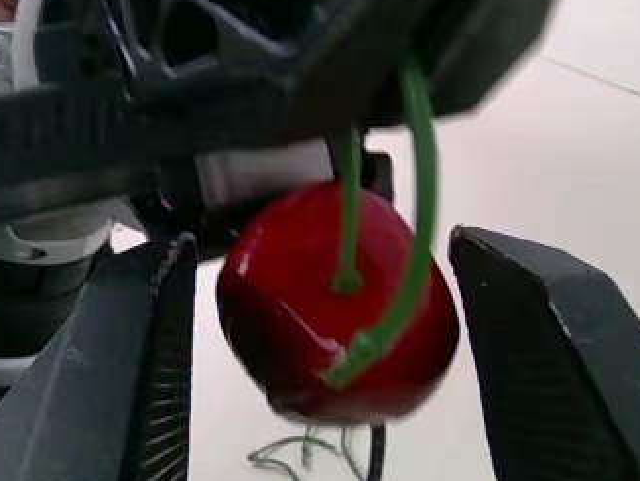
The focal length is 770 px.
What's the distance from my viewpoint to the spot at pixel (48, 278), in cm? 24.3 centimetres
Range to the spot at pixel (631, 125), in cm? 49.4 centimetres
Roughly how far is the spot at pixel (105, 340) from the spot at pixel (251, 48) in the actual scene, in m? 0.028 metres
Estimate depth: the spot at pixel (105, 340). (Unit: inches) 2.6 inches
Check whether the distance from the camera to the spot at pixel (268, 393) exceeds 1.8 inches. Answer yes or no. yes
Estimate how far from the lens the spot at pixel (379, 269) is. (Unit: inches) 3.5 inches
